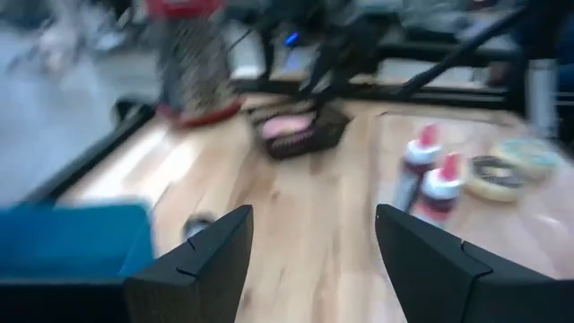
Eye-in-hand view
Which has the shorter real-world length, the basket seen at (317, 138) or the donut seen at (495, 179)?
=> The donut.
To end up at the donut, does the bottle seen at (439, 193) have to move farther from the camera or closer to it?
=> Farther.
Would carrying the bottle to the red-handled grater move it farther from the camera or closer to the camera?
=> Farther.
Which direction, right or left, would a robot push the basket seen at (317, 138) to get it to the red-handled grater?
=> Left.
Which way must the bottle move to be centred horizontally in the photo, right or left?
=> Left.
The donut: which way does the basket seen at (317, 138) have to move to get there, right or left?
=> Right.
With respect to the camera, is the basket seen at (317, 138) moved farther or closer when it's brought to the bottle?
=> Closer.
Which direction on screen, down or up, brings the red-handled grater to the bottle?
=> Down.
